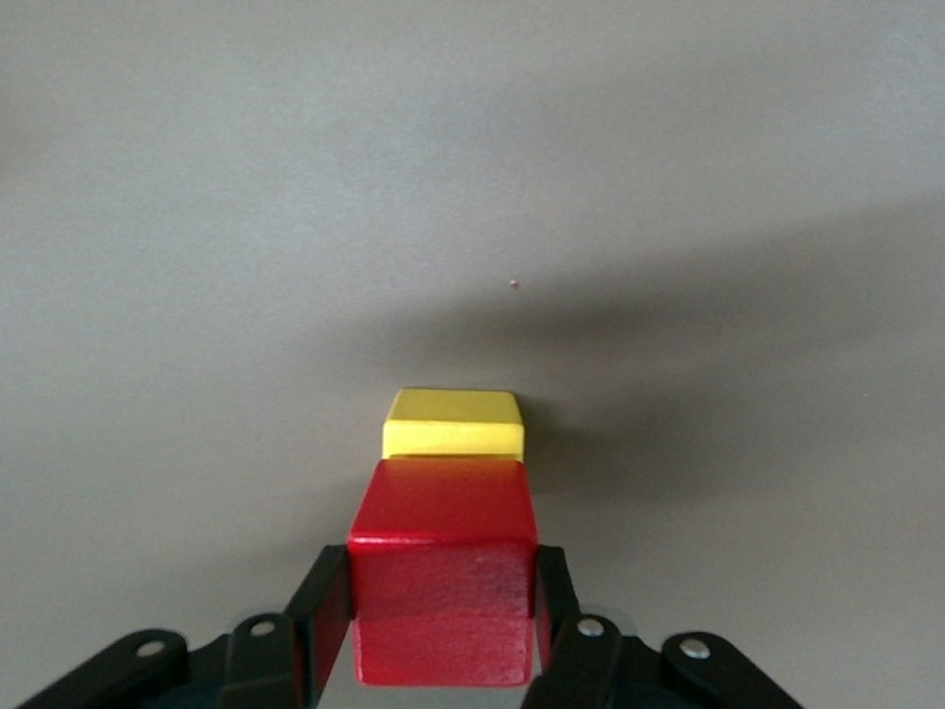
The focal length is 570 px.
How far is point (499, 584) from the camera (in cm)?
15.0
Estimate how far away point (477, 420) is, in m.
0.202
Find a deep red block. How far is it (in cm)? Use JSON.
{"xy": [443, 570], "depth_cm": 15.0}
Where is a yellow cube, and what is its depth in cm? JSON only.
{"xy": [455, 424], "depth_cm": 19.8}
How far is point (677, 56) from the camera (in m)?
0.215
